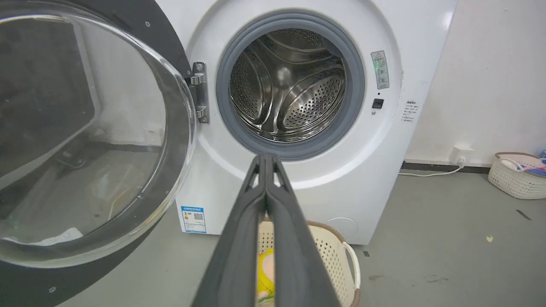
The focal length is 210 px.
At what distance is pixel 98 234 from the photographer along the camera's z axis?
0.940 ft

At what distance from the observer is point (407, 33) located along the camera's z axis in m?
0.392

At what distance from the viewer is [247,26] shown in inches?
16.74

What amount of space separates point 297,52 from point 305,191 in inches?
20.31

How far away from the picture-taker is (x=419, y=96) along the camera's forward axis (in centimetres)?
44.3

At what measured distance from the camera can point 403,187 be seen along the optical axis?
1.006m

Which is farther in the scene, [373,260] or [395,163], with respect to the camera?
[373,260]

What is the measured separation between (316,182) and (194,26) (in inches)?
18.27

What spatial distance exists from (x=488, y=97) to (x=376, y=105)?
94.9 centimetres

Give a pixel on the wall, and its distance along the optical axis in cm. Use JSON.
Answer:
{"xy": [490, 85], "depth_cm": 91.8}

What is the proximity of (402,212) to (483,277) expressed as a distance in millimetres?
311

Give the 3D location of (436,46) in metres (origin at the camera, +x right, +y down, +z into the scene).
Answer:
(0.334, -0.205, 0.398)

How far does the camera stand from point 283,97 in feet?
2.795

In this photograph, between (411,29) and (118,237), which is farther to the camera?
(411,29)

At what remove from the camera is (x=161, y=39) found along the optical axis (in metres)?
0.333

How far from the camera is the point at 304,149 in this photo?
1.786 ft

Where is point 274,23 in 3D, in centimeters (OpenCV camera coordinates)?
(0.9, -25.4, 41.6)

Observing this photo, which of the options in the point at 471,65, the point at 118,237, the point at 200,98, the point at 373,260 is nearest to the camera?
the point at 118,237
